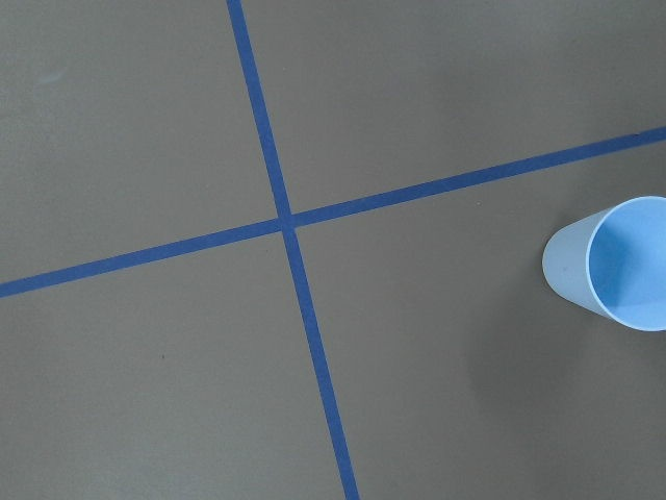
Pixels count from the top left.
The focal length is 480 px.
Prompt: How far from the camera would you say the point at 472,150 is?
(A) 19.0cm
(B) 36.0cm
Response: (B)

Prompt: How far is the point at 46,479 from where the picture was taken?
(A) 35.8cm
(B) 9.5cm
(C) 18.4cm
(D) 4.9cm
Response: (A)

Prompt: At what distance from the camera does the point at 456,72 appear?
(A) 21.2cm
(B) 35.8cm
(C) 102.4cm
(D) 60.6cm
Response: (B)

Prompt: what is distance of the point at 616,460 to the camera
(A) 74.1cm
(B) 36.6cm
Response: (B)

